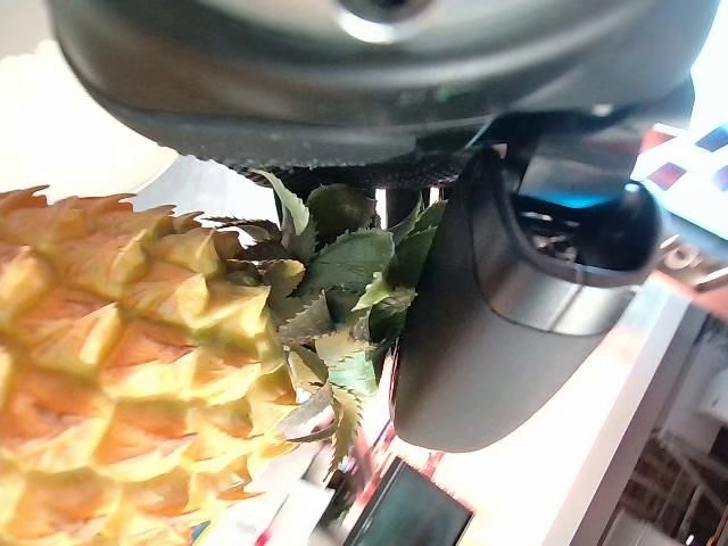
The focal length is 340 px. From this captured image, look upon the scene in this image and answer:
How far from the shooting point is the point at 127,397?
0.08 m

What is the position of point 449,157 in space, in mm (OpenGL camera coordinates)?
(14, 26, -68)

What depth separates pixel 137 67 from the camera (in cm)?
4.8

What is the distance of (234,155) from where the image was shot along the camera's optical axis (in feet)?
0.22

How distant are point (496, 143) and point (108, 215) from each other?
0.10m

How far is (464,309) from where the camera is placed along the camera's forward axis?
0.200ft

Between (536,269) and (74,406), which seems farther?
(74,406)

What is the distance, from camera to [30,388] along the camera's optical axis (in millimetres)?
72

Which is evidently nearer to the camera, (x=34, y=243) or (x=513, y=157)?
(x=513, y=157)

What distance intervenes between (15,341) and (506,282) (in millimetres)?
100

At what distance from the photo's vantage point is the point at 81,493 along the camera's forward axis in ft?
0.25

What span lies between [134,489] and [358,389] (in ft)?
0.19

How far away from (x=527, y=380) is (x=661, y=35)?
5.5 cm

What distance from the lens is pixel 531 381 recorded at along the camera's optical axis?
0.07m

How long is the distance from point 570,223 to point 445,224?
2.2 centimetres

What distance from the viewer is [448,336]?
0.215ft

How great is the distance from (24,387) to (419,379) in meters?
0.08

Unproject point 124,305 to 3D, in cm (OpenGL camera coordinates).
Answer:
(-6.3, -0.5, -8.5)

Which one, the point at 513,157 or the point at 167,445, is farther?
the point at 167,445

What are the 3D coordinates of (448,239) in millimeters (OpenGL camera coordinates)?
(13, 9, -65)

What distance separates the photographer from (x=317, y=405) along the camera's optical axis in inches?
3.56
